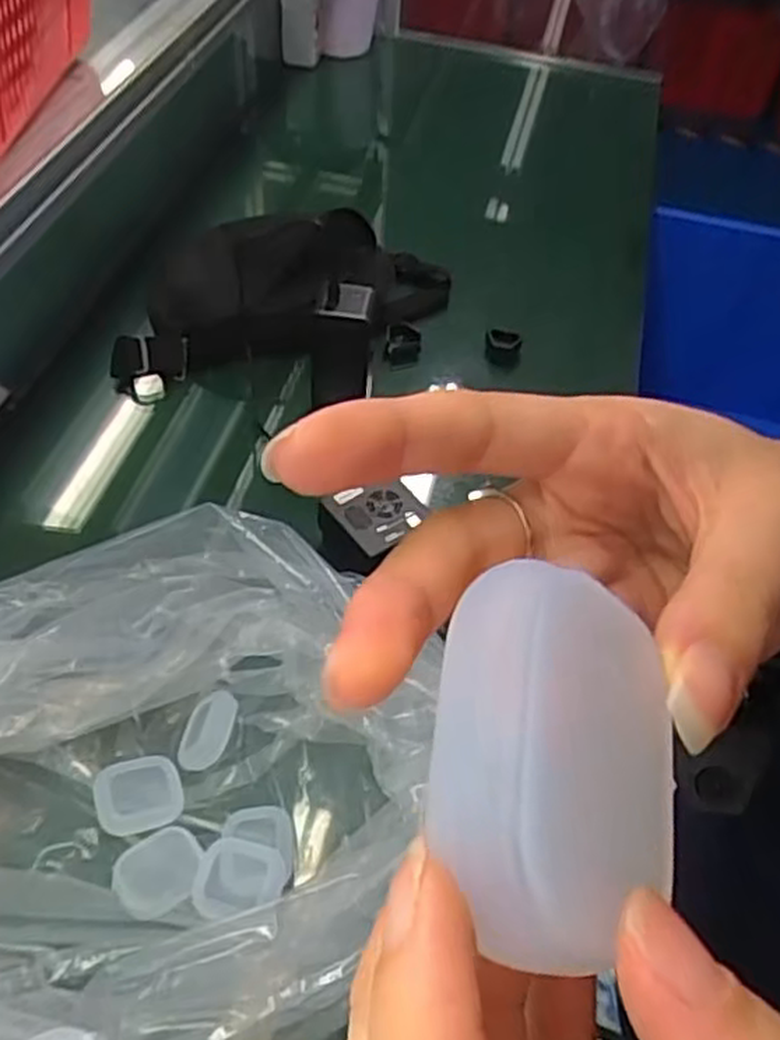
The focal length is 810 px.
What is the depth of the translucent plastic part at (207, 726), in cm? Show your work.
Edge pixels: (225, 690), (192, 772)
True span: about 6.4 cm
Span in the image = sqrt((225 - 192)^2 + (772 - 690)^2) = 88 px
Depth = focal length * true span / span in the image = 810 * 6.4 / 88 = 58.9 cm
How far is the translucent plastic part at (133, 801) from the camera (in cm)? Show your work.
Edge pixels: (94, 806), (182, 786)
True span: about 6.1 cm
Span in the image = sqrt((182 - 94)^2 + (806 - 786)^2) = 90 px
Depth = focal length * true span / span in the image = 810 * 6.1 / 90 = 54.9 cm
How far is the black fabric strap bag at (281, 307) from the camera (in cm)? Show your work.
Edge pixels: (149, 301), (449, 301)
True span: about 33.3 cm
Span in the image = 449 - 149 = 300 px
Depth = focal length * true span / span in the image = 810 * 33.3 / 300 = 89.9 cm
